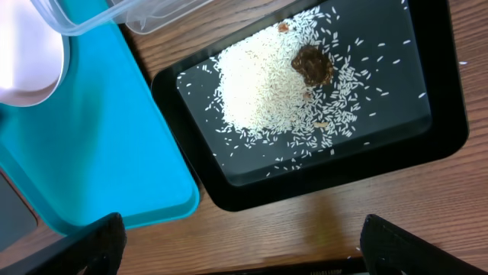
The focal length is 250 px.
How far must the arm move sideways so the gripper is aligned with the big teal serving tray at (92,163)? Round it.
Around 0.22 m left.

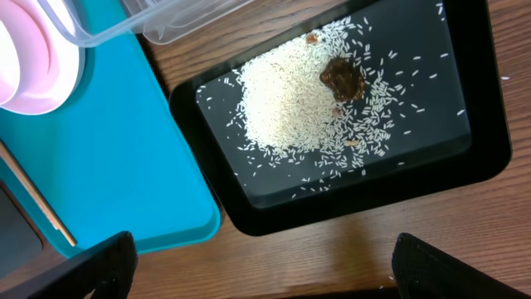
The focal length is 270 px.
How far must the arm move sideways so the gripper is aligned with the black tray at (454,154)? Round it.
Around 0.19 m right.

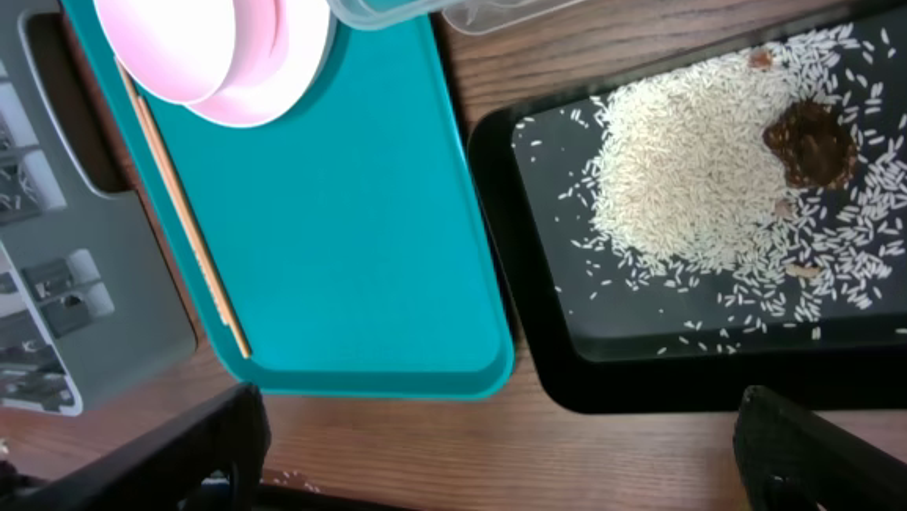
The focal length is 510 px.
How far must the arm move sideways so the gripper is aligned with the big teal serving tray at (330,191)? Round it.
Around 0.12 m left.

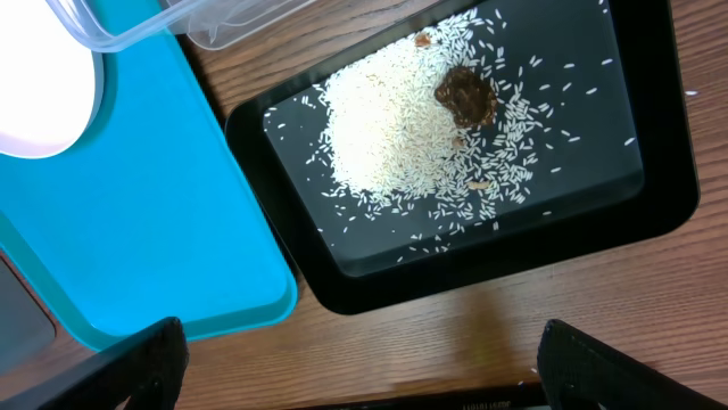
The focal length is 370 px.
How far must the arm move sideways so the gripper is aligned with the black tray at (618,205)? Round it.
Around 0.19 m right.

